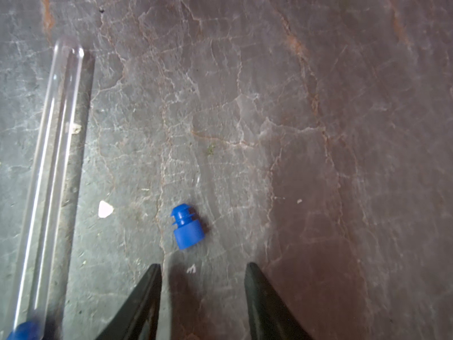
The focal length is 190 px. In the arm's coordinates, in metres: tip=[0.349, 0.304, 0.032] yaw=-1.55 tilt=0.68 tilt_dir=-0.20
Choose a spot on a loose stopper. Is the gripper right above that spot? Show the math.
Loose stopper: at (187, 228)
Spot straight below the gripper: (195, 266)
Gap right in the image ≈ -0.007 m
Gap up in the image ≈ 0.021 m
Image right, in the arm's axes = (cos(yaw), sin(yaw)) = (cos(-1.55), sin(-1.55)) = (0.021, -1.000)
Image up, in the arm's axes = (-sin(yaw), cos(yaw)) = (1.000, 0.021)
Move = gap right · image right + gap up · image up = -0.007 · (0.021, -1.000) + 0.021 · (1.000, 0.021) = (0.021, 0.007) m
Target = tip + move = (0.349, 0.304) + (0.021, 0.007) = (0.370, 0.311) m
Length of the move = √(0.021² + 0.007²) = 0.022 m
Lined up (within 0.02 m)? 0.022 ≥ 0.02, so no
